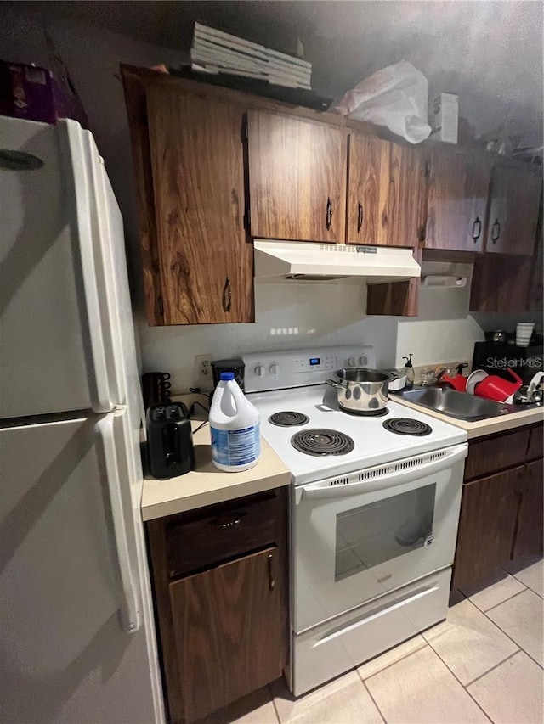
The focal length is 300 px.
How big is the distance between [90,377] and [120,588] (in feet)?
1.62

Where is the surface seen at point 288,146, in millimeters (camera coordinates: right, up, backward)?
(62, 808, -1127)

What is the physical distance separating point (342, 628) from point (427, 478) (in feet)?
2.19

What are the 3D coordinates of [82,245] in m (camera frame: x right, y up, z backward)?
(-0.35, 0.22, -0.56)

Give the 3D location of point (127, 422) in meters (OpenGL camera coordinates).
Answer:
(-0.33, -0.14, -0.69)

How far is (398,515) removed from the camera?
47.8 inches

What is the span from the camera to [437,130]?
137cm

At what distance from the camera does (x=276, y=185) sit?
3.73ft

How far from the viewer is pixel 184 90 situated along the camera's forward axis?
0.99 m

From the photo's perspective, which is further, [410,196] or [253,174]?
[410,196]

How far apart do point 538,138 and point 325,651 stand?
9.03 feet

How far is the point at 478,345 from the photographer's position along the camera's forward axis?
2.11 meters

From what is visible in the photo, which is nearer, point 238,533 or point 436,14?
point 238,533

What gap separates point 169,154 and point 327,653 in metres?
1.89

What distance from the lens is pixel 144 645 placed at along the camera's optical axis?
0.77 metres

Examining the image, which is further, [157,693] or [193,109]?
[193,109]

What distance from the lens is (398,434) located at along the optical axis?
1.21m

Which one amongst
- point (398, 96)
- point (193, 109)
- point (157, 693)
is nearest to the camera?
point (157, 693)

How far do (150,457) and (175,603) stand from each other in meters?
0.44

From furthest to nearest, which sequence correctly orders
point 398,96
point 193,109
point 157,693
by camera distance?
point 398,96 > point 193,109 > point 157,693

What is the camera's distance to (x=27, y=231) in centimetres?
54

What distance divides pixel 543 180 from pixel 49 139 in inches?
91.3

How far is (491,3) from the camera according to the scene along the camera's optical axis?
42.4 inches
